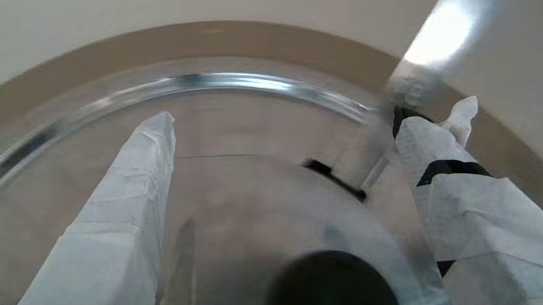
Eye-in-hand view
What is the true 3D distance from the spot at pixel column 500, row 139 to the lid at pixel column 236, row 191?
5.1 inches.

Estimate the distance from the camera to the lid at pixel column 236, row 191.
6.8 inches.

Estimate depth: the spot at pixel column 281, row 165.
7.1 inches.

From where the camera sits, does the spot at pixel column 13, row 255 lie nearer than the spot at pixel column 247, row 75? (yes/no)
Yes.

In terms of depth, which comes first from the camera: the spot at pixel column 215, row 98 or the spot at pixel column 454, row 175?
The spot at pixel column 454, row 175.

